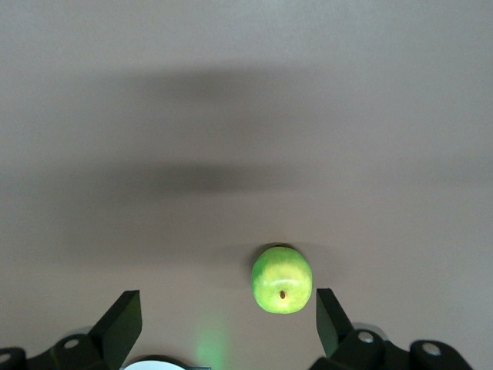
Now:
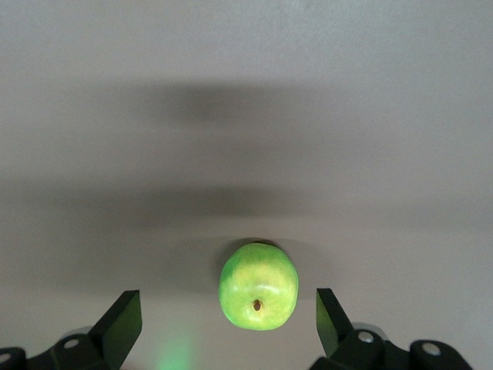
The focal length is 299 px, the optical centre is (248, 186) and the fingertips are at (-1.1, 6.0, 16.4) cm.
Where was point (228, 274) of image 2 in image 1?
[259, 273]
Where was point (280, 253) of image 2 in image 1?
[297, 254]
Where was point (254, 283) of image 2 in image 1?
[279, 278]
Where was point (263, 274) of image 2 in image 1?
[286, 271]
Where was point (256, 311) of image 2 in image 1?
[282, 299]
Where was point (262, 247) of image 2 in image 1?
[282, 250]
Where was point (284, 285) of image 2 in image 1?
[302, 278]
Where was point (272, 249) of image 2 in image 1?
[290, 251]
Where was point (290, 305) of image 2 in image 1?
[308, 293]
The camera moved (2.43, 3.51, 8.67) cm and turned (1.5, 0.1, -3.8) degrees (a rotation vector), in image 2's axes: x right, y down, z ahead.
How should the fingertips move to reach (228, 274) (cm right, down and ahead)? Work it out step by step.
In image 1: (259, 273)
Lens distortion: small
With the camera's turn undone = (259, 273) rotated by (-1.5, -0.1, 3.8) degrees = (252, 282)
Shift in x = 252 - 228 = 24 px
Pixels from centre = 252 - 248 = 4 px
Depth = (focal length * move right - pixels from centre * move ahead) / shift = (299 * 2.43 - 4 * 8.67) / 24 = (726.57 - 34.68) / 24 = 691.89 / 24 = 28.8 cm
Right of the camera = (x - centre x) * depth / focal length = (228 - 248) * 28.8 / 299 = -1.9 cm
Down from the camera = (y - centre y) * depth / focal length = (274 - 186) * 28.8 / 299 = 8.5 cm
From the fingertips = (right, down, depth) - fingertips = (-1.9, 8.5, 28.8) - (-1.1, 6.0, 16.4) = (-0.8, 2.5, 12.4) cm
Between the fingers? no
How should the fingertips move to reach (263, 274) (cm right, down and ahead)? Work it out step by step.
In image 1: (286, 271)
Lens distortion: small
With the camera's turn undone = (286, 271) rotated by (-1.5, -0.1, 3.8) degrees = (280, 282)
Shift in x = 280 - 263 = 17 px
Pixels from centre = 280 - 248 = 32 px
Depth = (focal length * move right - pixels from centre * move ahead) / shift = (299 * 2.43 - 32 * 8.67) / 17 = (726.57 - 277.44) / 17 = 449.13 / 17 = 26.4 cm
Right of the camera = (x - centre x) * depth / focal length = (263 - 248) * 26.4 / 299 = 1.3 cm
Down from the camera = (y - centre y) * depth / focal length = (274 - 186) * 26.4 / 299 = 7.8 cm
From the fingertips = (right, down, depth) - fingertips = (1.3, 7.8, 26.4) - (-1.1, 6.0, 16.4) = (2.4, 1.8, 10.0) cm
Between the fingers? no
